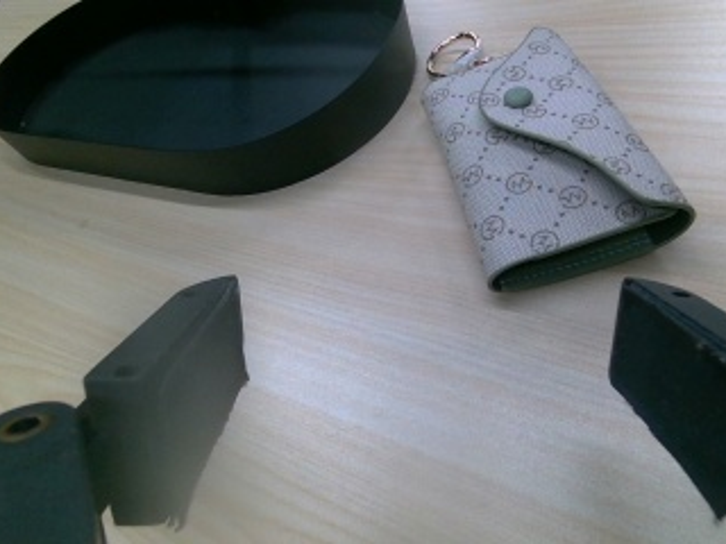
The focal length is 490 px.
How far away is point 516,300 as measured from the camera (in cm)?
16.4

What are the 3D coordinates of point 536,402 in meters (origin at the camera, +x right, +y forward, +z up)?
(0.052, 0.144, -0.039)

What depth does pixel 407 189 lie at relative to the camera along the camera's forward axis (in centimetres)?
20.7

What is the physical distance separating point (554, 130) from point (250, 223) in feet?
0.434

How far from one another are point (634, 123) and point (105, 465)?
206mm

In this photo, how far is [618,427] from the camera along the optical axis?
0.134 meters

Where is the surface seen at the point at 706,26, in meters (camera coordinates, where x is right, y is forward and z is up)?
(0.149, 0.207, 0.107)

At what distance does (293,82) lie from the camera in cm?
27.3

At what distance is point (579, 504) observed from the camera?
5.00 inches

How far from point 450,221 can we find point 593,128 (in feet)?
0.195

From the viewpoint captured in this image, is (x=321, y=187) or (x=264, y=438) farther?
(x=321, y=187)

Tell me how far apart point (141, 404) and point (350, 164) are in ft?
0.580

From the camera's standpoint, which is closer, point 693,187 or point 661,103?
point 693,187

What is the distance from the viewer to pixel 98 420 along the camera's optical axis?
6.5 centimetres

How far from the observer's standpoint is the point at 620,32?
8.69 inches

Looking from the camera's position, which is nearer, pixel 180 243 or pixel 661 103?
pixel 661 103

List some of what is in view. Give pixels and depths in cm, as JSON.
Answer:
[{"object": "grey patterned key pouch", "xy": [554, 159], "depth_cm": 16.4}, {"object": "tray", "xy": [209, 153], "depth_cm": 21.5}]

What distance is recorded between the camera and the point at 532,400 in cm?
14.5
